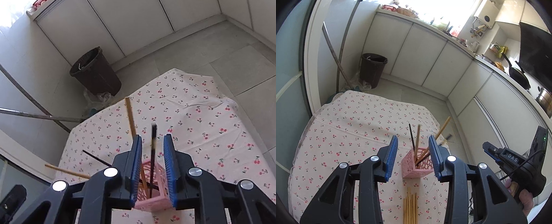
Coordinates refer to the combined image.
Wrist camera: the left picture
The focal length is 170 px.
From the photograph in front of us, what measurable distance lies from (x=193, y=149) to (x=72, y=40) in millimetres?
1099

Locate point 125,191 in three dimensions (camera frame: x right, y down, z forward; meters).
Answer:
(-0.006, 0.034, 0.067)

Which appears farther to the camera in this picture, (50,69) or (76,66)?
(76,66)

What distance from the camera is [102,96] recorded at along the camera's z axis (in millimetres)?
1040

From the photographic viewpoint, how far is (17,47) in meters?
0.721

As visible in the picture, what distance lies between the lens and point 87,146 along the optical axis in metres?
0.535

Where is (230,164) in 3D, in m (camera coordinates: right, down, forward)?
(0.180, 0.109, 0.288)

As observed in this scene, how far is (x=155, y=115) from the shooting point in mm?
464

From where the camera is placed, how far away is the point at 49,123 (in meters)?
0.807

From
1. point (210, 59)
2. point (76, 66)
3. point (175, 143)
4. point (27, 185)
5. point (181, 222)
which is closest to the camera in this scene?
point (181, 222)

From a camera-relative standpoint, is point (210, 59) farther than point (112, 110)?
Yes

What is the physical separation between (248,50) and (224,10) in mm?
397

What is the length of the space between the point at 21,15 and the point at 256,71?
4.762 ft

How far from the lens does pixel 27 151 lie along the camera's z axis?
1.682 ft

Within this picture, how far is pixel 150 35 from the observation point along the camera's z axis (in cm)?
110.6

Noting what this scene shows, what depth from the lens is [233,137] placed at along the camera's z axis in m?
0.317

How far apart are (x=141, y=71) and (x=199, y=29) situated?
547 mm

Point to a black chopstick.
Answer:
(153,151)
